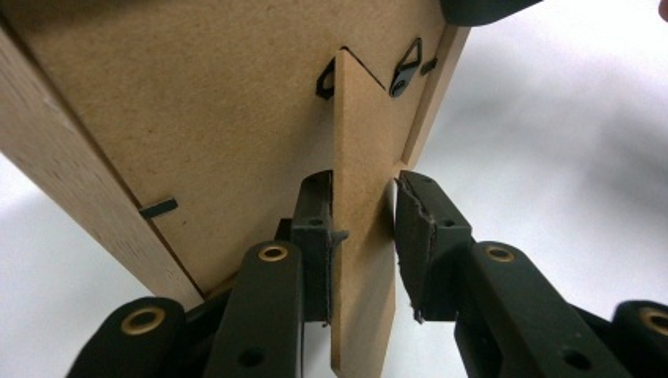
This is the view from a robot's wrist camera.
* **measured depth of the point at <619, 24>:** 29 centimetres
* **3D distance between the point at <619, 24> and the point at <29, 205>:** 42 centimetres
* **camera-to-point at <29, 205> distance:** 14 centimetres
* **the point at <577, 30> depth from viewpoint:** 27 centimetres
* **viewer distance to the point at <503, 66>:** 23 centimetres
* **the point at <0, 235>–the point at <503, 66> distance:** 28 centimetres
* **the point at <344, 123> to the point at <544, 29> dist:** 28 centimetres
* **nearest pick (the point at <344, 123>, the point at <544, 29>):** The point at <344, 123>
